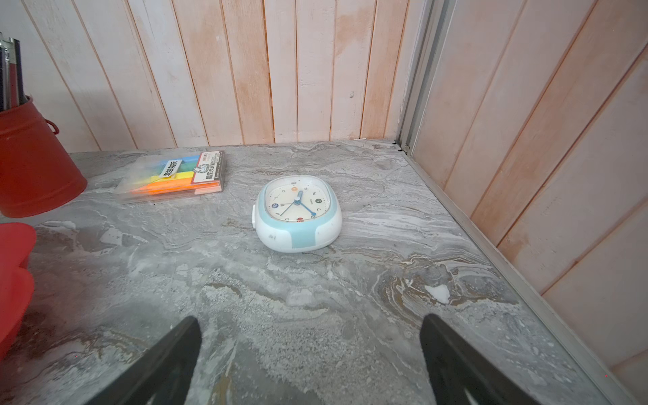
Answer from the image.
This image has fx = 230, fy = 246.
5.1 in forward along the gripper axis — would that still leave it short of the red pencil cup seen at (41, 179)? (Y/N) Y
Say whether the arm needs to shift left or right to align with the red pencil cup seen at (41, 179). Confirmed: left.
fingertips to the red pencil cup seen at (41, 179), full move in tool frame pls Move the gripper 13.1 in left, 0.8 in down and 8.2 in forward.
